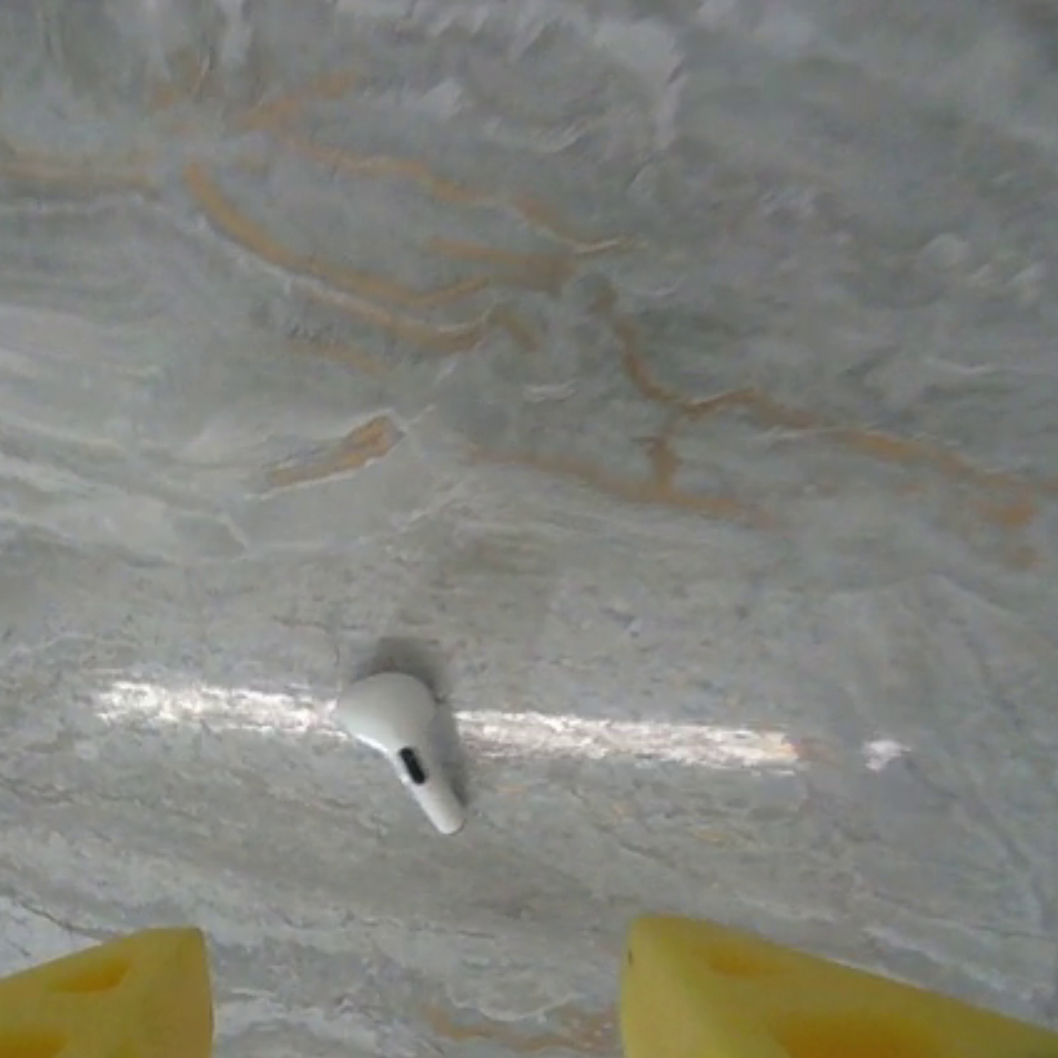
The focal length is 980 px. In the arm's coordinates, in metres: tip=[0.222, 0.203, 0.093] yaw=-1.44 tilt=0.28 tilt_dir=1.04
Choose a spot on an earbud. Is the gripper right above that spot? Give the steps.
Earbud: at (402, 744)
Going straight down, the gripper lands at: (518, 678)
Gap right in the picture: about -0.020 m
Gap up in the picture: about -0.014 m
Picture right, in the arm's axes = (cos(yaw), sin(yaw)) = (cos(-1.44), sin(-1.44)) = (0.130, -0.991)
Picture up, in the arm's axes = (-sin(yaw), cos(yaw)) = (0.991, 0.130)
Move = gap right * picture right + gap up * picture up = -0.020 * (0.130, -0.991) + (-0.014) * (0.991, 0.130) = (-0.016, 0.018) m
New position = tip + move = (0.222, 0.203) + (-0.016, 0.018) = (0.206, 0.221) m
Length of the move = sqrt((-0.016)^2 + 0.018^2) = 0.024 m
Lined up (within 0.02 m)? 0.024 >= 0.02, so no
